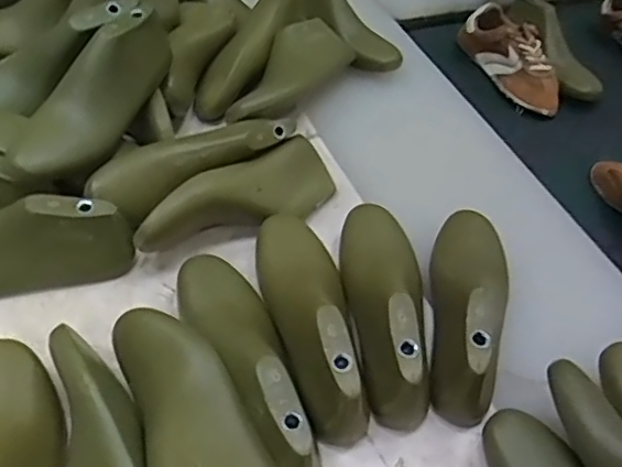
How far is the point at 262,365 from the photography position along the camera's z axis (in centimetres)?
47.6

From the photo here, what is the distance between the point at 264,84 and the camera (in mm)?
841

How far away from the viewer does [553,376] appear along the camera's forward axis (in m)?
0.524

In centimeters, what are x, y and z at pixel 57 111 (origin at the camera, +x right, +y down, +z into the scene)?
(-24.1, -11.6, 60.1)

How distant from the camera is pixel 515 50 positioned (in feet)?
3.189

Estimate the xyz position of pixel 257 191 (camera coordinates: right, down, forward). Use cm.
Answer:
(-5.5, -4.3, 63.9)

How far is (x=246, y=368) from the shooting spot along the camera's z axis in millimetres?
487

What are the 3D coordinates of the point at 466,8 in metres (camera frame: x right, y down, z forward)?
(0.265, -0.384, 1.072)

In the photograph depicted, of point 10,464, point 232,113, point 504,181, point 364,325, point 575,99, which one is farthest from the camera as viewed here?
point 575,99

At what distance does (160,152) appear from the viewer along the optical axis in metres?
0.633

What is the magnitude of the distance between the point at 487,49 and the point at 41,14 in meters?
0.660

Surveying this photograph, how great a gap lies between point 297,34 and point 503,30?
0.380 metres

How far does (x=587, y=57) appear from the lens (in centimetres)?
101.7

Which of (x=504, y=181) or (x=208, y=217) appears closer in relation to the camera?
(x=208, y=217)

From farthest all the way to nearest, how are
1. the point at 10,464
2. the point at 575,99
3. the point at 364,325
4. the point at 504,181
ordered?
the point at 575,99 > the point at 504,181 > the point at 364,325 > the point at 10,464

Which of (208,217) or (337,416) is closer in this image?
(337,416)

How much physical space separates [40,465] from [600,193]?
71.8cm

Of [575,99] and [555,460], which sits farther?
[575,99]

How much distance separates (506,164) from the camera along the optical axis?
2.654 feet

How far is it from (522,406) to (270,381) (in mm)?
231

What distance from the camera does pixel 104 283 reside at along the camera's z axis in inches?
23.96

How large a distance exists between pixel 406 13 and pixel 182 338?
800 millimetres

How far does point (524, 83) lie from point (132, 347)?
0.703 meters
